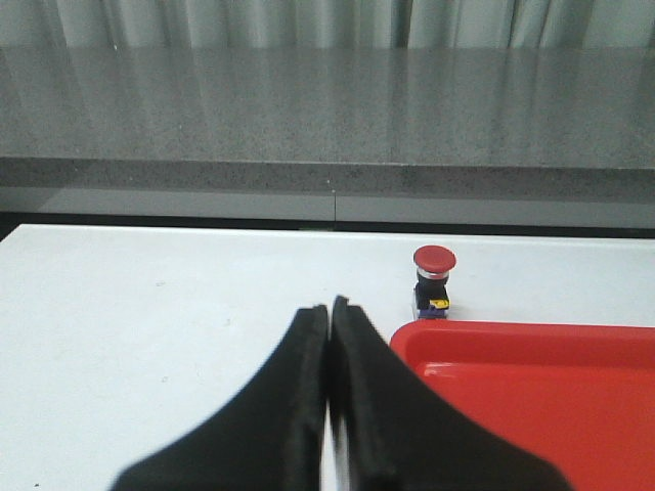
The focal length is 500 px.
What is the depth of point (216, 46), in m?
1.170
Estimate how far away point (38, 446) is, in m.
0.392
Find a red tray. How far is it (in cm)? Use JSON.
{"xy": [565, 391], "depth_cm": 42.3}
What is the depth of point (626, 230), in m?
0.617
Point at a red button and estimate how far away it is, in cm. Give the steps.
Location: (431, 258)
Edge pixels: (413, 259), (455, 259)
Size in pixels = 455 - 413 = 42 px
True size ≈ 3.8 cm
Depth = focal length × true size / size in pixels = 500 × 3.8 / 42 = 45.2 cm
